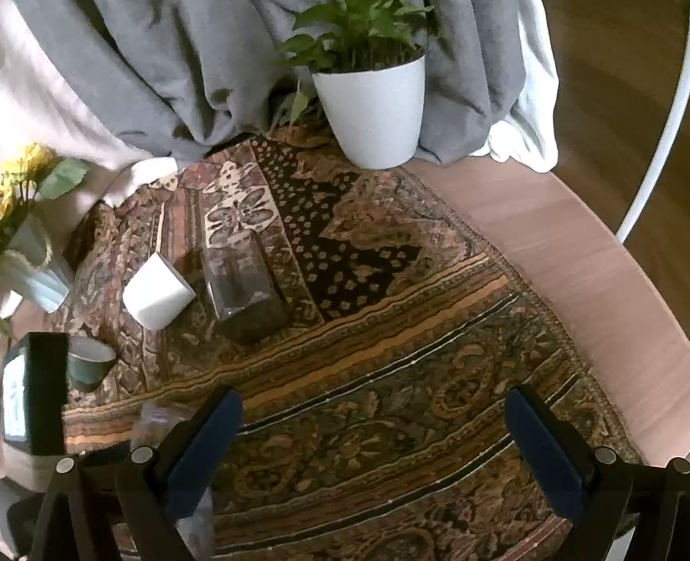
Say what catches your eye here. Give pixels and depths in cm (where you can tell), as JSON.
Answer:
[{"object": "patterned cloth", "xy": [393, 379], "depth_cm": 24.5}, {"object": "green cup", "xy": [88, 361]}, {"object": "white cup", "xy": [159, 292], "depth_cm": 28.6}, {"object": "clear cup", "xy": [198, 534]}, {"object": "white plant pot", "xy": [374, 109], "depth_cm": 33.3}, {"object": "sunflower vase", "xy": [29, 270]}]

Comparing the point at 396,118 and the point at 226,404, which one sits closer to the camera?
the point at 226,404

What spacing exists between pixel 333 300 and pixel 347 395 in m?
0.094

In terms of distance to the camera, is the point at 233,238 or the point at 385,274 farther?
the point at 233,238

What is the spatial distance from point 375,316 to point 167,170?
0.460m

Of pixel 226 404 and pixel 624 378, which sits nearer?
pixel 226 404

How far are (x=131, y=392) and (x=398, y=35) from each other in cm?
47.4

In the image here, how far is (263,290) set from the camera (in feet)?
0.850

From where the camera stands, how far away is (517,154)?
38.9 centimetres

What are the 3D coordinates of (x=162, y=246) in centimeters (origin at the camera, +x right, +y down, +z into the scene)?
(-26.7, -5.2, 41.2)

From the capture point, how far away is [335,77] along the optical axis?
0.299 metres

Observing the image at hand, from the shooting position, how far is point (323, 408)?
9.46 inches

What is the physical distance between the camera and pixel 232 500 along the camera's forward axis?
0.202 meters

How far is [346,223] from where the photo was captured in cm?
36.2

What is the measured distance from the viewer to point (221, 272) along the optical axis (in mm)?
282

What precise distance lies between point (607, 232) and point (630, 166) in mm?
93

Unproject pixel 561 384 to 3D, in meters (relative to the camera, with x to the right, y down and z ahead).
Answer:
(0.176, 0.084, 0.208)

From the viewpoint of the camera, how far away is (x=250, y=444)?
0.230 meters
